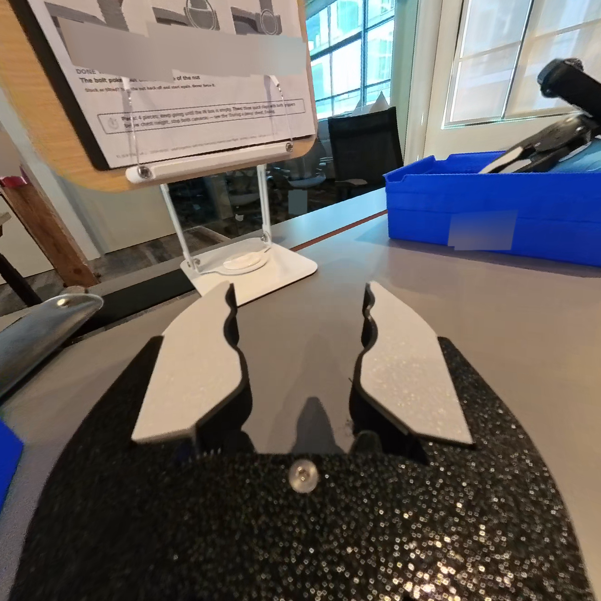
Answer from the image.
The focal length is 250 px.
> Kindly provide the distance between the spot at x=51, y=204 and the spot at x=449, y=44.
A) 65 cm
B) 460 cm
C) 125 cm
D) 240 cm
B
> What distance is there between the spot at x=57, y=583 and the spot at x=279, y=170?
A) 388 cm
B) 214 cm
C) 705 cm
A
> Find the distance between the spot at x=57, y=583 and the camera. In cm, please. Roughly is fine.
4 cm
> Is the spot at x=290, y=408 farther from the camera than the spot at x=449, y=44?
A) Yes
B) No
B
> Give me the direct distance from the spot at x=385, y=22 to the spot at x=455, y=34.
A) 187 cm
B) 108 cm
B
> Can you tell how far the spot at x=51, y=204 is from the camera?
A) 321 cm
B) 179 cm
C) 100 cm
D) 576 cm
B
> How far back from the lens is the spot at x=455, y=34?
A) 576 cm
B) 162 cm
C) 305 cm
C
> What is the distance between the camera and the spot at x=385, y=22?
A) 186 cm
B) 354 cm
B
